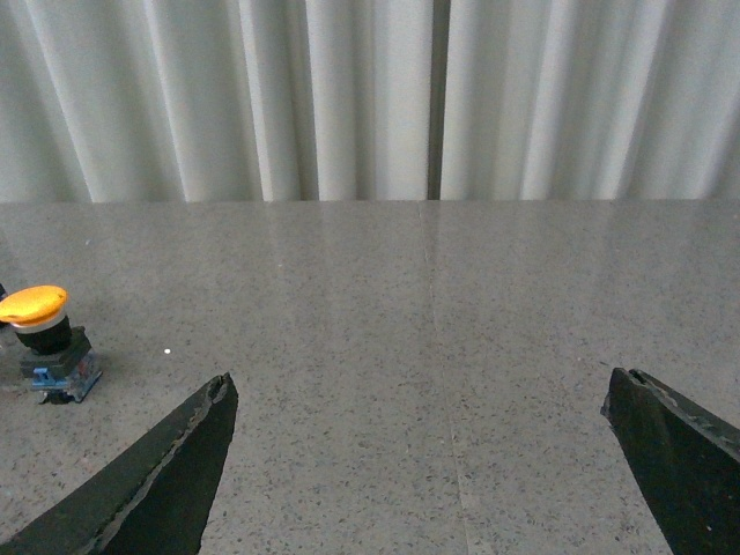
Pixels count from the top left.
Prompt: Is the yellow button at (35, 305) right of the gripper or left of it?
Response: left

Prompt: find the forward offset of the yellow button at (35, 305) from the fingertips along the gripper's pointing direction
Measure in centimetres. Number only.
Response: 16.5

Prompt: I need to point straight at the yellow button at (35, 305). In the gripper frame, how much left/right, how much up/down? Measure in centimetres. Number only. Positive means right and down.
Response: [-22.0, 8.7]

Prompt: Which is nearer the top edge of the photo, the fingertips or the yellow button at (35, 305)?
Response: the yellow button at (35, 305)

